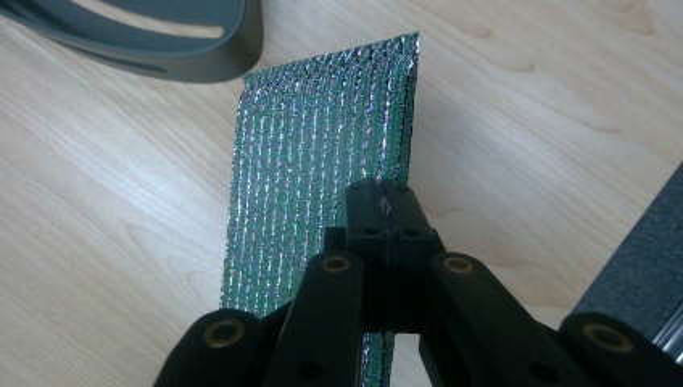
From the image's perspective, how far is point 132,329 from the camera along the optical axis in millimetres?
208

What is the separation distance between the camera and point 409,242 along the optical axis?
7.8 cm

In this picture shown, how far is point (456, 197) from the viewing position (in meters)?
0.21

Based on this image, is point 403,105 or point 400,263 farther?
point 403,105

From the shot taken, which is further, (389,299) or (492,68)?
(492,68)

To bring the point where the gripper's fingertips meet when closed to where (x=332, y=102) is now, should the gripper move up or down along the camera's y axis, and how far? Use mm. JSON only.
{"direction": "up", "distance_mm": 43}

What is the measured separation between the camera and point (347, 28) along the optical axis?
0.692ft

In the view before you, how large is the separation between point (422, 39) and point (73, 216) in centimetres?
23.6

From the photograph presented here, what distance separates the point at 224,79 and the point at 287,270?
0.400 ft

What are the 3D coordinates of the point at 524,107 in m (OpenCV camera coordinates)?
(0.111, -0.052, 0.212)

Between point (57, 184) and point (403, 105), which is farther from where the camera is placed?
point (57, 184)

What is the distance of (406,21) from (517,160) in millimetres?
108

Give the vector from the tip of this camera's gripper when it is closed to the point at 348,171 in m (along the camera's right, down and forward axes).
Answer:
(-0.006, -0.015, 0.020)

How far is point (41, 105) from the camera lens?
0.683 feet

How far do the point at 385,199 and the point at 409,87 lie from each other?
39 millimetres

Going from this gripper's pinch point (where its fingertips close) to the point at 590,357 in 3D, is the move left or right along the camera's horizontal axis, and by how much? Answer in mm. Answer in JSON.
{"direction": "right", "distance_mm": 29}

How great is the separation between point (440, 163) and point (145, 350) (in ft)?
0.69

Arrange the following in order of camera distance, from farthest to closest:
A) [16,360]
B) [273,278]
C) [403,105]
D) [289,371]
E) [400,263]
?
[16,360], [273,278], [403,105], [400,263], [289,371]

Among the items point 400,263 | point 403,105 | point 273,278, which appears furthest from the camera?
point 273,278

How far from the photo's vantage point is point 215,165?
209 mm

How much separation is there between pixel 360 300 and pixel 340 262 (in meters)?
0.01

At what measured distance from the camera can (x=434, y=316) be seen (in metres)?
0.07

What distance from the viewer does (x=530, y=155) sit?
211 mm

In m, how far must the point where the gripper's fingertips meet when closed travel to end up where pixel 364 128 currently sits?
0.03

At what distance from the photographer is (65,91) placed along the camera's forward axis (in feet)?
0.68

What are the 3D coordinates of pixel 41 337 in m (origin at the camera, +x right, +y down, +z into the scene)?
(-0.178, 0.086, 0.207)

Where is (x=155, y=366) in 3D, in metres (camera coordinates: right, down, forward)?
(-0.111, 0.104, 0.208)
